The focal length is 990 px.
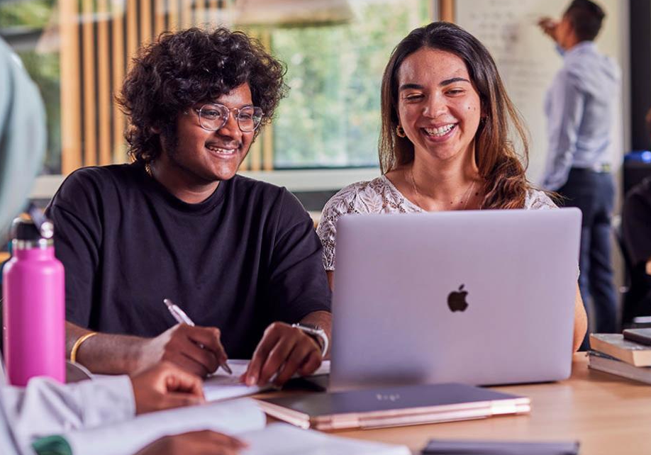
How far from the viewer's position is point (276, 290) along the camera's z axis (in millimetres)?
2081

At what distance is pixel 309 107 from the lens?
5.49 metres

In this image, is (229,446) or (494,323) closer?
(229,446)

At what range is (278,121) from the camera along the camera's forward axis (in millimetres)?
5471

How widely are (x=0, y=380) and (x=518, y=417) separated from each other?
0.81 metres

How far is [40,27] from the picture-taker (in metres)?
5.26

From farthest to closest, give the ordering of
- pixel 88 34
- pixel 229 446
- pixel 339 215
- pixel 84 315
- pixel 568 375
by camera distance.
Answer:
1. pixel 88 34
2. pixel 339 215
3. pixel 84 315
4. pixel 568 375
5. pixel 229 446

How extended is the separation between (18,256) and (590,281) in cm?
407

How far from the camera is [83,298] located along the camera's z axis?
1956mm

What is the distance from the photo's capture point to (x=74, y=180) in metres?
2.06

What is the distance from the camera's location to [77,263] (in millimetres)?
1965

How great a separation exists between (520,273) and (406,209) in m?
0.92

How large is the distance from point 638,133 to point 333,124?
5.58 ft

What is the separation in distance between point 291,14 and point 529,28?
130cm

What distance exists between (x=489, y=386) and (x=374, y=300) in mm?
272

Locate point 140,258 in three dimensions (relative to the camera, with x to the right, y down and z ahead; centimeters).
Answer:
(-38, 6, 205)

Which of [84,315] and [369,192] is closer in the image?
[84,315]

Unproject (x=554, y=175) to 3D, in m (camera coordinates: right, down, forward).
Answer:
(1.13, -0.26, 4.91)

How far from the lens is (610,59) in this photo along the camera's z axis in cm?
504

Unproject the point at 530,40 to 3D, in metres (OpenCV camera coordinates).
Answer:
(1.08, -0.99, 5.23)

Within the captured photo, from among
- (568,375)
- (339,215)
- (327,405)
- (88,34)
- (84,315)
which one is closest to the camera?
(327,405)

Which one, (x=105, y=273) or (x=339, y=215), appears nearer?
(x=105, y=273)

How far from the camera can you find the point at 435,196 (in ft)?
7.99
